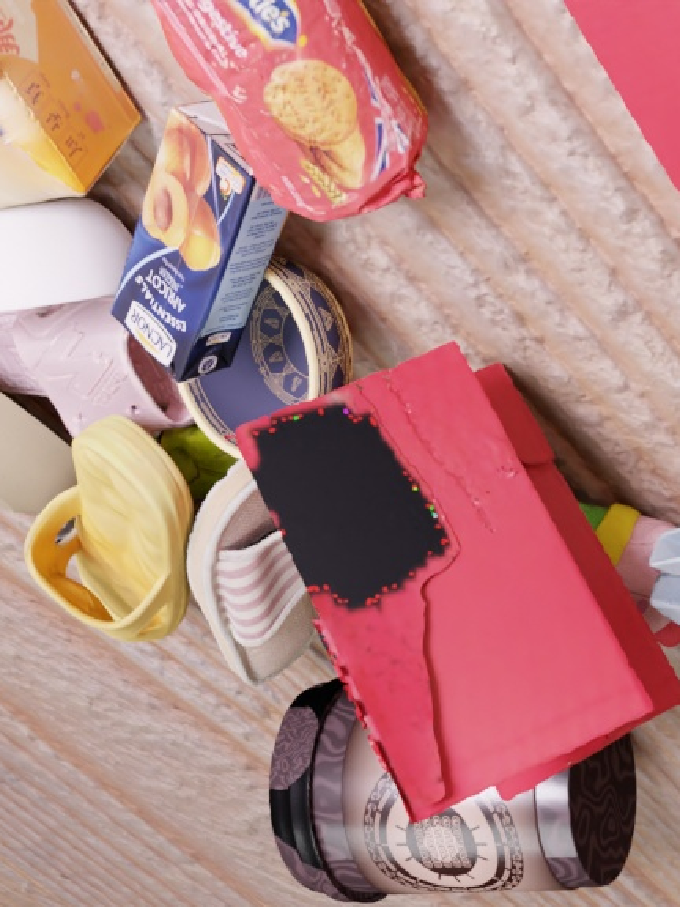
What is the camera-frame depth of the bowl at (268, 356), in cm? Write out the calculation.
Edge pixels: (331, 291), (215, 445)
True size across the line of sight ≈ 10.6 cm
Apparent size = √((331 − 215)² + (445 − 291)²) = 193 px
Focal length ≈ 1440 px
Depth = focal length × true size ÷ apparent size = 1440 × 10.6 ÷ 193 = 79.1 cm
